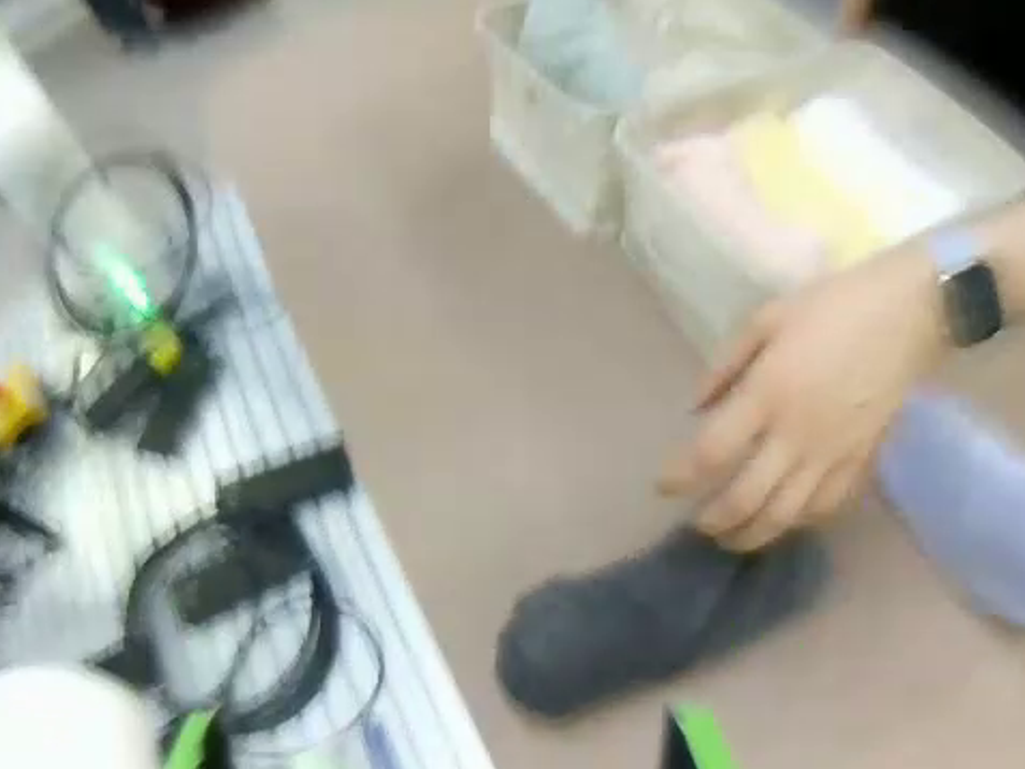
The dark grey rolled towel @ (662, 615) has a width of 7.7 centimeters.
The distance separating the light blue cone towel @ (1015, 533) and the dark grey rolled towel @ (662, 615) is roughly 21.8 centimeters.
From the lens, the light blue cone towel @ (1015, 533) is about 36.7 centimeters away.
